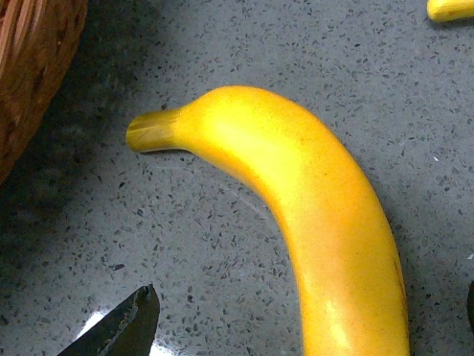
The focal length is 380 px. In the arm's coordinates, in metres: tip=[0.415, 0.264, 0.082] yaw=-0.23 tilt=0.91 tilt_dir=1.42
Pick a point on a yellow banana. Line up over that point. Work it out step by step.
Yellow banana: pixel (331, 251)
Spot straight below the gripper: (300, 303)
Offset right in the image ~ 0.011 m
Offset up in the image ~ 0.016 m
Image right, in the arm's axes = (cos(yaw), sin(yaw)) = (cos(-0.23), sin(-0.23)) = (0.974, -0.228)
Image up, in the arm's axes = (-sin(yaw), cos(yaw)) = (0.228, 0.974)
Move = offset right * image right + offset up * image up = 0.011 * (0.974, -0.228) + 0.016 * (0.228, 0.974) = (0.014, 0.013) m
Target = tip + move = (0.415, 0.264) + (0.014, 0.013) = (0.429, 0.277) m
Distance to move = sqrt(0.014**2 + 0.013**2) = 0.019 m
Lined up before the move (within 0.02 m)? 0.019 < 0.02, so yes
